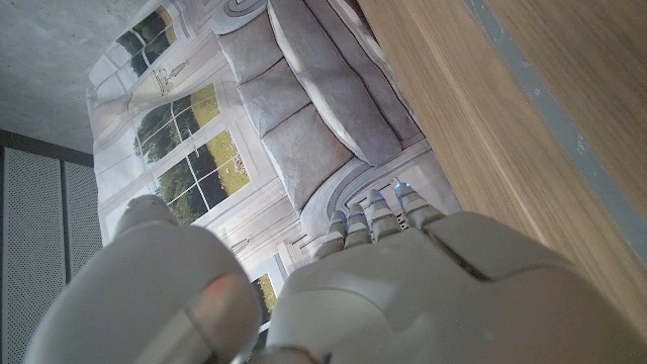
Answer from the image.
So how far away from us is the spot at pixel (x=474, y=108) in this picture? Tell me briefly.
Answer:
About 27.7 centimetres from the camera.
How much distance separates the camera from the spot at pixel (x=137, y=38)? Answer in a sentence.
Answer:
It's 77.9 centimetres away.
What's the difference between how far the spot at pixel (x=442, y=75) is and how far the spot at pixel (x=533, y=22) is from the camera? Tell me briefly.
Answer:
Estimated 14.9 centimetres.
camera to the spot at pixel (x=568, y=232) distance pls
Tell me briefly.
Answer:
Roughly 21.2 centimetres from the viewpoint.
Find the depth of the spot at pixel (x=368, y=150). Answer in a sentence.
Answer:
That's 48.2 centimetres.
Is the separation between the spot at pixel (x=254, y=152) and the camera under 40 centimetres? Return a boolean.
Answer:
False
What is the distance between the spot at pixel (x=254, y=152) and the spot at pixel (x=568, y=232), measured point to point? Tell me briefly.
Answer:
Estimated: 53.3 centimetres.
